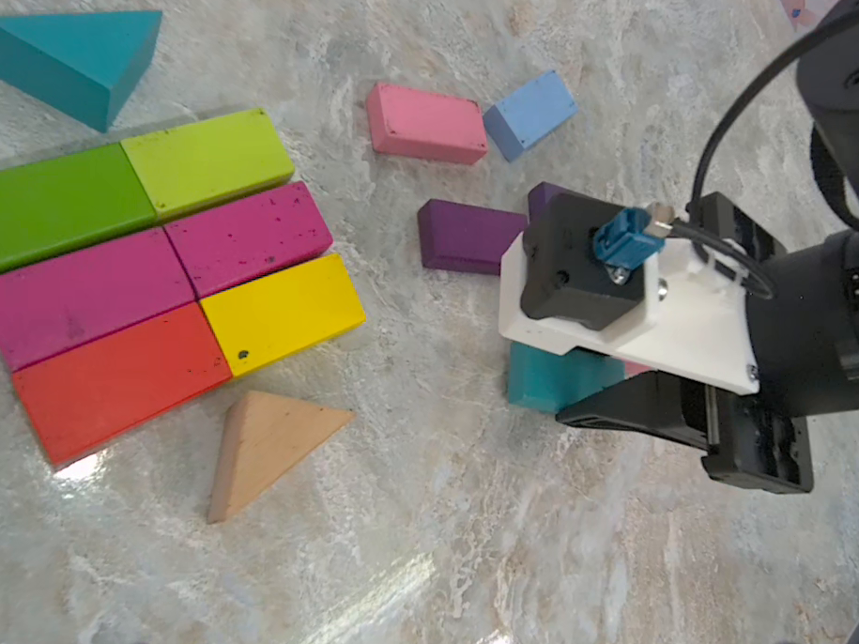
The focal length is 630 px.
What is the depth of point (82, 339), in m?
0.207
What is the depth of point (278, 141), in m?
0.266
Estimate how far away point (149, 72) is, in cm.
26.0
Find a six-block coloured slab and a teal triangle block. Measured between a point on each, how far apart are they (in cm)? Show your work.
Six-block coloured slab: at (87, 293), depth ≈ 21.2 cm
Teal triangle block: at (75, 58), depth ≈ 21.7 cm
Offset in the image plane ≈ 7.6 cm
Depth offset = 21.7 − 21.2 = 0.5 cm
Distance = √(offset in the image plane² + depth offset²) = √(7.6² + 0.5²) = 7.6 cm
